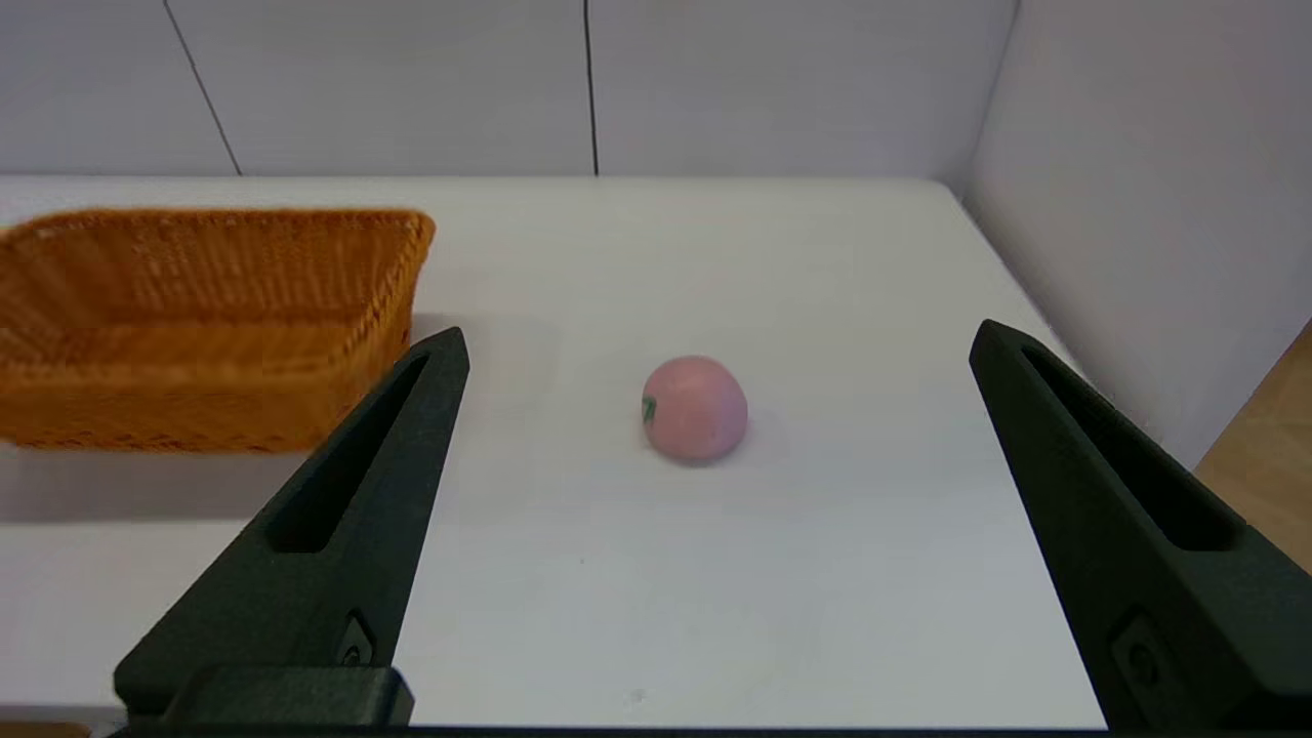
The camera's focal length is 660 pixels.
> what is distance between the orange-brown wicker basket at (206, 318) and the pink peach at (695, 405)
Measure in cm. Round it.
38 centimetres
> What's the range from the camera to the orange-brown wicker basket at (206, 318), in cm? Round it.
49 centimetres
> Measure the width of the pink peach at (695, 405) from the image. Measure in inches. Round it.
2 inches
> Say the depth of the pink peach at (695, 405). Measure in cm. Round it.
35 centimetres
